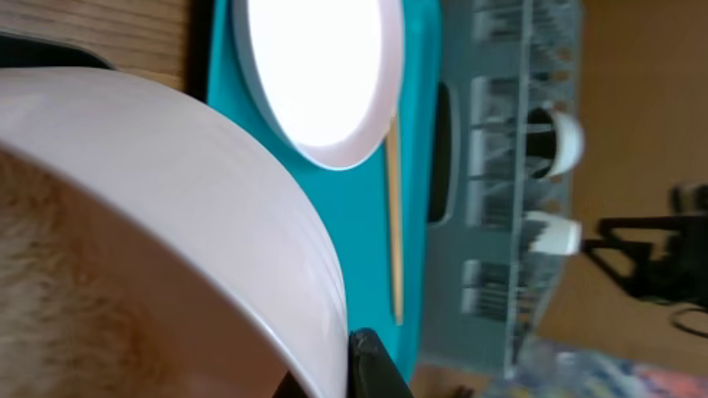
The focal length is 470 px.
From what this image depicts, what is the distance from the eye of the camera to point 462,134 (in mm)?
487

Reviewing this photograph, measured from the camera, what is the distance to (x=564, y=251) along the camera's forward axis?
794 mm

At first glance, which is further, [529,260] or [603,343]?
[603,343]

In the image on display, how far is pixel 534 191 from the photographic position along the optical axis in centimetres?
73.4

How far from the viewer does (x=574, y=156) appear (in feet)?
2.456

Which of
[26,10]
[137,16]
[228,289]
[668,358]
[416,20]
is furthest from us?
[668,358]

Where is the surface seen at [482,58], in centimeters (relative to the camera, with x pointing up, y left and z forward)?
(14.2, -12.9, 46.8)

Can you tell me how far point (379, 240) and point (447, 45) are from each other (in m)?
0.217

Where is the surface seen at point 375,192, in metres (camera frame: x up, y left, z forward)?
(0.006, -0.019, 0.407)

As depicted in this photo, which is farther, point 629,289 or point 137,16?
point 629,289

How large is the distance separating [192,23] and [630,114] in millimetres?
963

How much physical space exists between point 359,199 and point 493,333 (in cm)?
22.9

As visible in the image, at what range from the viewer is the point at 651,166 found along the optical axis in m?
0.936

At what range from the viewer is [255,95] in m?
0.249

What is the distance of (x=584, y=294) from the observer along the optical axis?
1.020m

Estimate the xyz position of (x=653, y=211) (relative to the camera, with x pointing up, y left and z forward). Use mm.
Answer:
(-24, -599, 942)

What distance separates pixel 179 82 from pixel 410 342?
1.190 ft

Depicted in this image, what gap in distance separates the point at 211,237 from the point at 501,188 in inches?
17.36

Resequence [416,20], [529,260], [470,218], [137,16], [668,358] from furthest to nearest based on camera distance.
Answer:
[668,358]
[529,260]
[470,218]
[416,20]
[137,16]

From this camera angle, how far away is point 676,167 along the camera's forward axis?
91.6cm

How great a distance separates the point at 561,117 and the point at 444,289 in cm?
37.2

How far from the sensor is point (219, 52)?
228 mm
